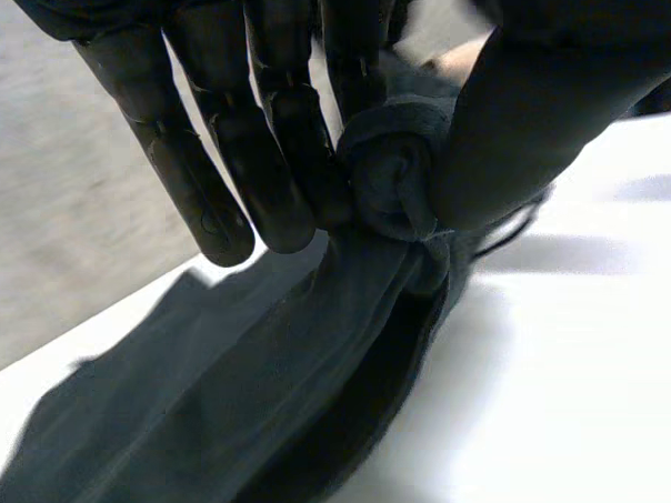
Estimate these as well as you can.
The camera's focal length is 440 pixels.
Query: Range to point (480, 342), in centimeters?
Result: The camera is 29.3 centimeters from point (480, 342).
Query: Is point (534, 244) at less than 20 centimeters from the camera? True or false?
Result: False.
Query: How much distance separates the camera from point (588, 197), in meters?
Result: Depth: 0.422 meters.
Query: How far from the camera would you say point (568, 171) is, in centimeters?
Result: I'd estimate 49.8 centimeters.
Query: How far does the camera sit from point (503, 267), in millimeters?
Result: It's about 363 millimeters away.
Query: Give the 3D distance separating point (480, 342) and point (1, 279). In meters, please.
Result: Best guess: 0.604 meters.
